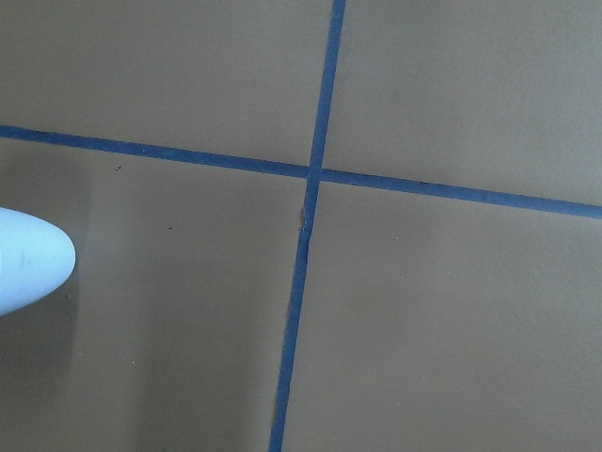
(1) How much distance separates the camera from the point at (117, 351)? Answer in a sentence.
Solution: It's about 13.8 inches away.
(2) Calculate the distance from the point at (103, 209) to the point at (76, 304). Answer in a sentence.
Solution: The distance is about 3.2 inches.
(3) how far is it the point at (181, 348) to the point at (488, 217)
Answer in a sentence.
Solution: I'd say 10.6 inches.
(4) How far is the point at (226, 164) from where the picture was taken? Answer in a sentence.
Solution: It's about 13.9 inches away.
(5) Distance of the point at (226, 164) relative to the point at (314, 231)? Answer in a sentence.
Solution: They're about 3.5 inches apart.
